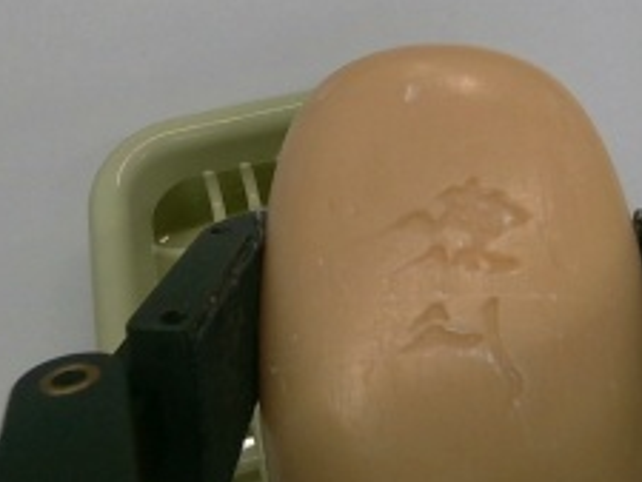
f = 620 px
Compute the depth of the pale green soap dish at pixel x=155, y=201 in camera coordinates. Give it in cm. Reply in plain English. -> 15 cm, roughly.
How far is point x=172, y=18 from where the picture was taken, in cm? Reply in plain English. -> Depth: 20 cm.
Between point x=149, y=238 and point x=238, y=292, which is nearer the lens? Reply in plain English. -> Point x=238, y=292 is nearer.
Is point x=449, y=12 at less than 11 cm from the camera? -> no
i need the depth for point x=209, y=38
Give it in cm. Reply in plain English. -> 19 cm from the camera.
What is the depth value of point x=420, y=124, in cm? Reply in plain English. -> That's 9 cm.
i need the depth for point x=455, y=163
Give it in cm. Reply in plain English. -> 8 cm from the camera.
